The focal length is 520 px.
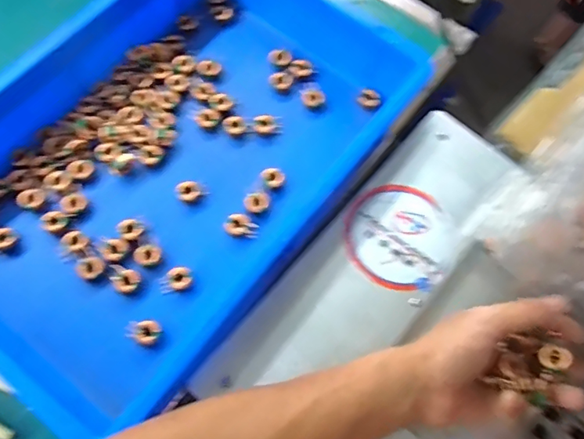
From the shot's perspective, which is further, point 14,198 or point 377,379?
point 14,198

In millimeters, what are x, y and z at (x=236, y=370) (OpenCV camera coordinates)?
(-44, 118, 407)

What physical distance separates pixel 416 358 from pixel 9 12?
0.558 m

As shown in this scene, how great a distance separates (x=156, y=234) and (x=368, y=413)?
244 millimetres

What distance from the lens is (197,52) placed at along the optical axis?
1.802ft

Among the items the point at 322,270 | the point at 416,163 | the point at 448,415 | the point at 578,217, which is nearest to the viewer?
the point at 578,217

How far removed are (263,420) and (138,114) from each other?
32.0 cm

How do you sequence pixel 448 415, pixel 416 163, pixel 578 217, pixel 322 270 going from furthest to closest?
pixel 416 163 → pixel 322 270 → pixel 448 415 → pixel 578 217

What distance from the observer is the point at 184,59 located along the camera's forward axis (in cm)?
54.0

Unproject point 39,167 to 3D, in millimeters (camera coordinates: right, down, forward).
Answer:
(-235, -49, 483)

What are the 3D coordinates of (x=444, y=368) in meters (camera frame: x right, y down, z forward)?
(0.107, 0.104, 0.364)

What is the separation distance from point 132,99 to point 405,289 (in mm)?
321

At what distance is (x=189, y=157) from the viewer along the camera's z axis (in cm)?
50.9

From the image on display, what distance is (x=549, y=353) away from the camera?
1.271 ft

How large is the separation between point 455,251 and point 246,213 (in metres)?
0.191

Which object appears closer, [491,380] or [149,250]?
[491,380]

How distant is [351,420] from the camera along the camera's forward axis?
354 millimetres

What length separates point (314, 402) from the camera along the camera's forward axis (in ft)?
1.154

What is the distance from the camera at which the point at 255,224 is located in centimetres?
47.8

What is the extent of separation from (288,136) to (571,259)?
27.9cm

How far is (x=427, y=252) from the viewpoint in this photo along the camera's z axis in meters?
0.457

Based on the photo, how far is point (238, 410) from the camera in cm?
34.9

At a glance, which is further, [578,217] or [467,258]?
[467,258]
